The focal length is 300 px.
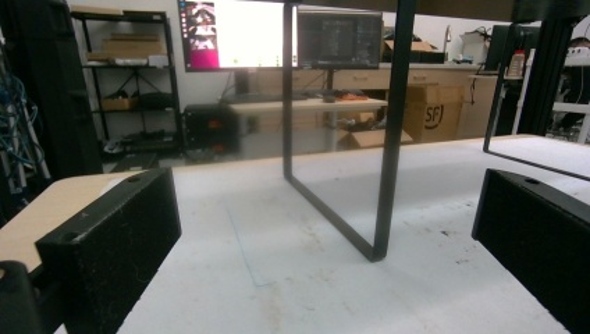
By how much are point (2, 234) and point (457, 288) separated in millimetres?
409

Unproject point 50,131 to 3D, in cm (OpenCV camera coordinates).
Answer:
(-152.0, -22.5, 186.1)

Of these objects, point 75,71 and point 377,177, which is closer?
point 377,177

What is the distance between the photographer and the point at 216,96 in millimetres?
3077

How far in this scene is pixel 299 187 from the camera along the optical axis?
14.03 inches

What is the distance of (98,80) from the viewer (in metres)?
2.767

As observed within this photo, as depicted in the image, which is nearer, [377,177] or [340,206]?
[340,206]

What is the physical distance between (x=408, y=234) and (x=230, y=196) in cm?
18.8

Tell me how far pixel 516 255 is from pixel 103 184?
480 mm

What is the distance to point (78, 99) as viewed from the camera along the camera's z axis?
1.954m

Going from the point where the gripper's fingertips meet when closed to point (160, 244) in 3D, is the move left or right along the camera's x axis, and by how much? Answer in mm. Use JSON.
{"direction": "left", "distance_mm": 45}

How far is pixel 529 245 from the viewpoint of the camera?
65 millimetres

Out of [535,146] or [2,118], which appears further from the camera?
[2,118]

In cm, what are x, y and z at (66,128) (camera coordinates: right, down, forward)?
(-145.0, -24.6, 189.4)

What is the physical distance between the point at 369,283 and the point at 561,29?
3.953 feet

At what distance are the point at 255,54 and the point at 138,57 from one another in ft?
5.160

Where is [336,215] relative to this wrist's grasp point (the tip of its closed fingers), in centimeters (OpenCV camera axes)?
(2.9, 3.8, 17.7)

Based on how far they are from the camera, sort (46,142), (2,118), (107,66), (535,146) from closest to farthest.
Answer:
(535,146) → (2,118) → (46,142) → (107,66)

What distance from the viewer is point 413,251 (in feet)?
0.774

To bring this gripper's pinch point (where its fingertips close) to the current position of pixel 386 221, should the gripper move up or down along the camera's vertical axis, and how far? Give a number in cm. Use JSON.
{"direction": "down", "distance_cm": 3.1}

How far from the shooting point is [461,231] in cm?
26.5

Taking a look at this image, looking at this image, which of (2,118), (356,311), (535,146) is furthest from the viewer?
(2,118)

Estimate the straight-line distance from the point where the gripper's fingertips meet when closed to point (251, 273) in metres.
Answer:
0.124

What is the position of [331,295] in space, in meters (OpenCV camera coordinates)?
(0.023, 0.081, 0.190)

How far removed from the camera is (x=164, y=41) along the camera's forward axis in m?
2.730

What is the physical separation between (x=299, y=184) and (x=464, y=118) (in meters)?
1.792

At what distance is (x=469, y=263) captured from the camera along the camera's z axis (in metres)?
0.221
